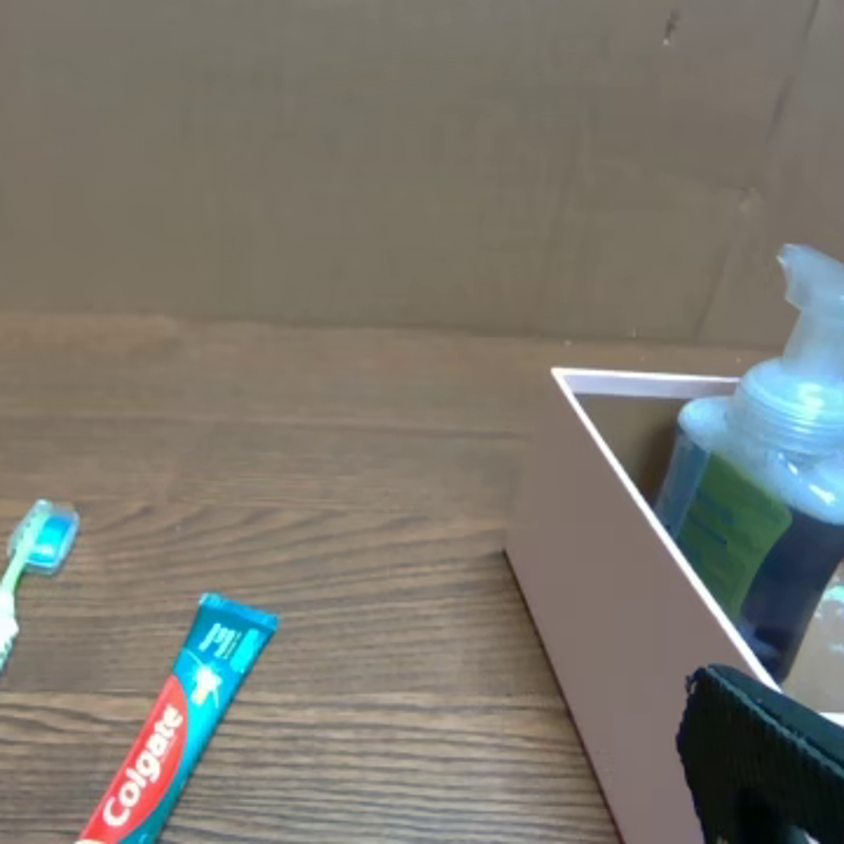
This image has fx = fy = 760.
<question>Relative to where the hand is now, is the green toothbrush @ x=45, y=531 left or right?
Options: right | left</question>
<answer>left</answer>
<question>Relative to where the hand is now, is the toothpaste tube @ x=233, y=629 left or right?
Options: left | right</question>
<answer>left</answer>
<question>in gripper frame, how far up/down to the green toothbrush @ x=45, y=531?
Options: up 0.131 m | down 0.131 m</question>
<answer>down 0.131 m</answer>
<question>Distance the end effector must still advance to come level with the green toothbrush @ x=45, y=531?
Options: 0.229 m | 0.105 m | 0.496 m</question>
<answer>0.229 m</answer>
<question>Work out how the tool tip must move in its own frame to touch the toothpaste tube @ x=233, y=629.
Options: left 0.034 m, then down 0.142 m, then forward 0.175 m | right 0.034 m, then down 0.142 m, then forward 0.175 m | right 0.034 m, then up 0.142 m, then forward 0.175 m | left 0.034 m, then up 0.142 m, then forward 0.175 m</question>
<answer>left 0.034 m, then down 0.142 m, then forward 0.175 m</answer>
